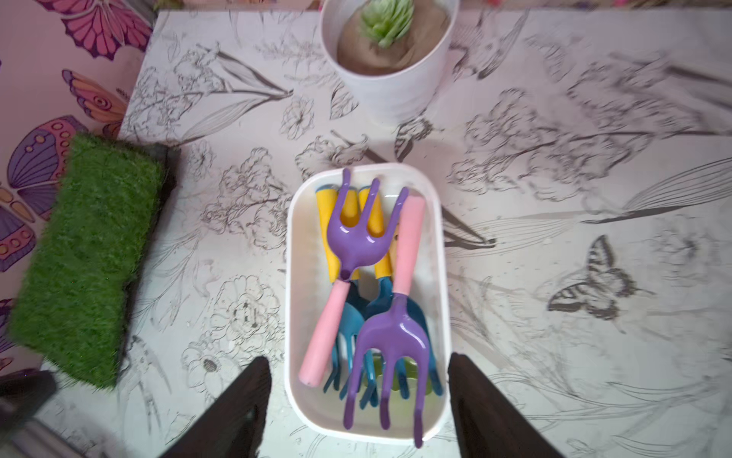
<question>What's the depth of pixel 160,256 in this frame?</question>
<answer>It's roughly 406 millimetres from the lens.</answer>
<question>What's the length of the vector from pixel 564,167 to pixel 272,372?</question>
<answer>It comes to 416 millimetres.</answer>
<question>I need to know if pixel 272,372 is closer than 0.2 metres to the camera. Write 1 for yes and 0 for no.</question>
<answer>0</answer>
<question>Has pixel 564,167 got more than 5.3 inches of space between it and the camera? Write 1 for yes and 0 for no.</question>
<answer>1</answer>
